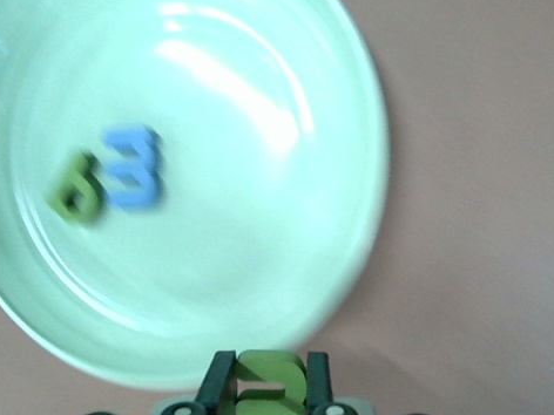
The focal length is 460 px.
How far away does pixel x=461, y=204 sit from the point where this was shot? Answer in a sentence.
=> Seen from the camera, pixel x=461, y=204 lies at a depth of 19 cm.
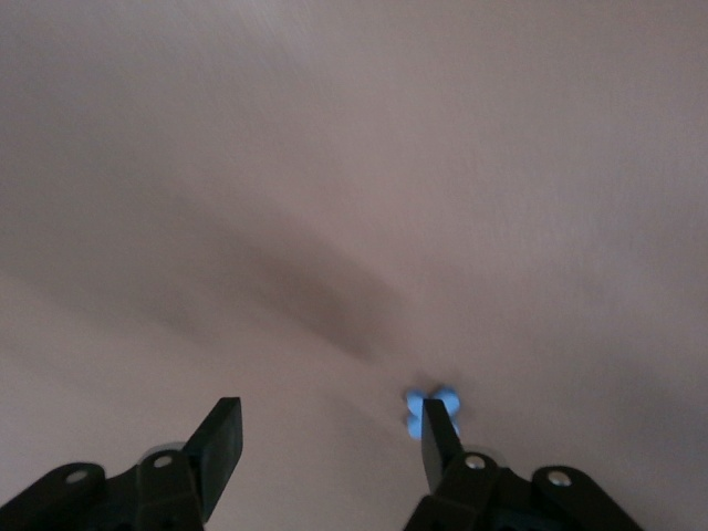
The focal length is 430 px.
How far away does pixel x=632, y=260 sit from the point where this was shot? Answer in a sentence.
=> Seen from the camera, pixel x=632, y=260 lies at a depth of 19 cm.
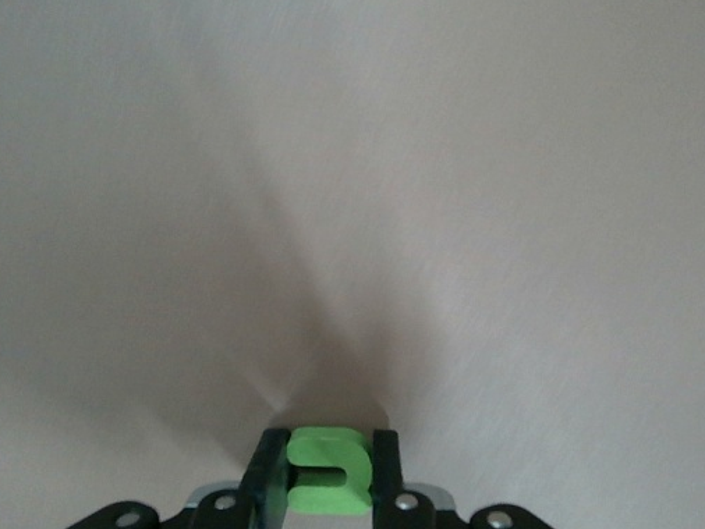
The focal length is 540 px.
How far away does pixel x=247, y=203 sit from the point where this was shot? Answer in a sentence.
=> Seen from the camera, pixel x=247, y=203 lies at a depth of 15 cm.
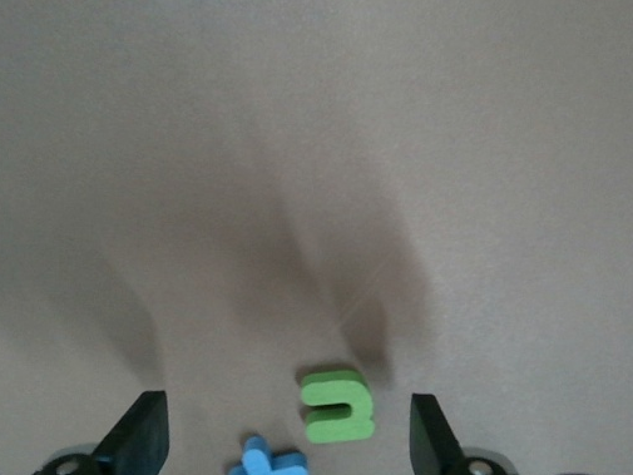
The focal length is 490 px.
How far away does pixel x=379, y=445 sit from the point where this was shot? Answer in a sentence.
=> Seen from the camera, pixel x=379, y=445 lies at a depth of 18 cm.
